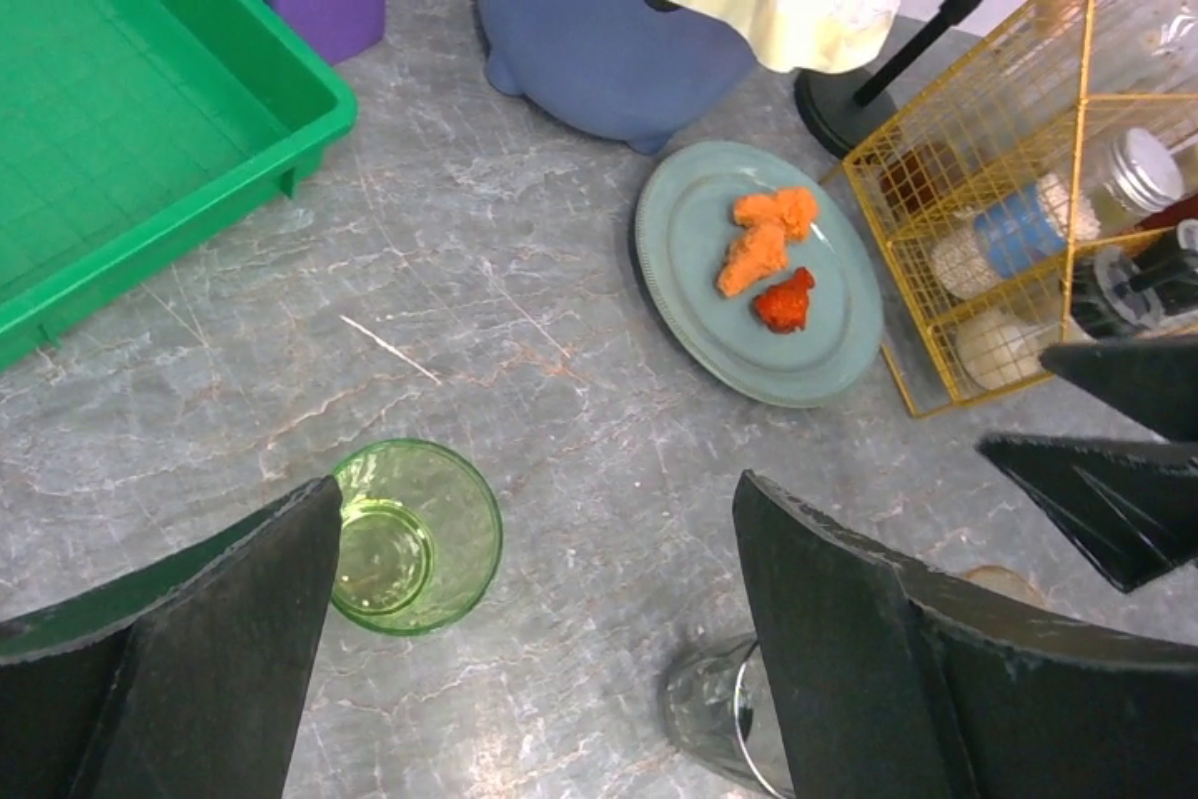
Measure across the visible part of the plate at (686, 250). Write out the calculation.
True size ≈ 21.6 cm
Edge pixels: (655, 170), (861, 376)
Size in pixels = √((861 - 655)² + (376 - 170)²) = 291 px
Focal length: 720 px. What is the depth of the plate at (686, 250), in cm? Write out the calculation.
Depth = focal length · true size / size in pixels = 720 · 21.6 / 291 = 53.4 cm
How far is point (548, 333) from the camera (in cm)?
46.8
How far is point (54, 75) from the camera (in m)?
0.398
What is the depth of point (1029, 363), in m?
0.511
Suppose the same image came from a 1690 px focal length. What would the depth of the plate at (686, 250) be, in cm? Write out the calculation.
Depth = focal length · true size / size in pixels = 1690 · 21.6 / 291 = 125.4 cm
